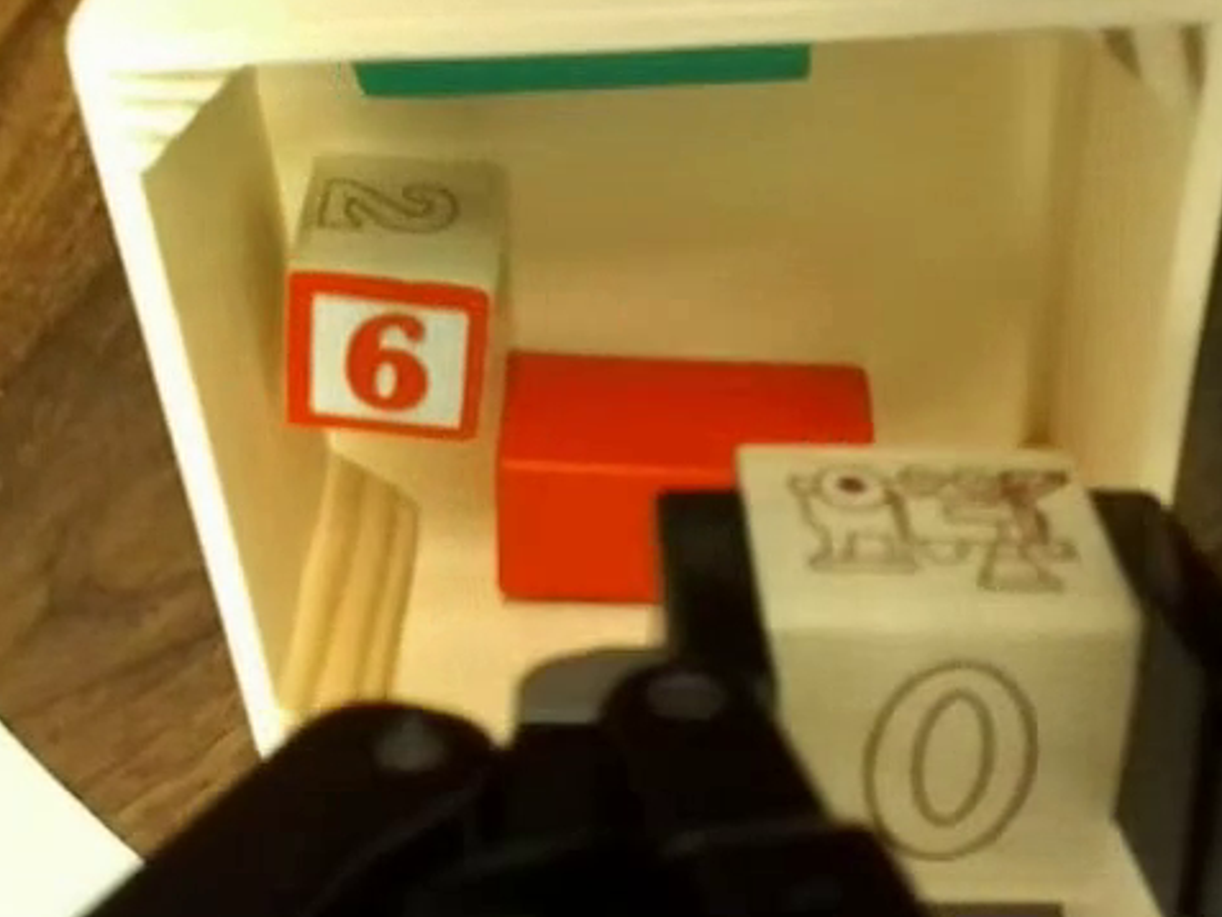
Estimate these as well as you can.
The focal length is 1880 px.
Before I pick it up, is the white toy block at (393, 270) wider than 1.5 cm?
A. Yes
B. No
A
Work out how far the white toy block at (393, 270) is from the camera's viewpoint.
A. 17.3 cm
B. 26.8 cm
C. 64.9 cm
D. 41.7 cm
B
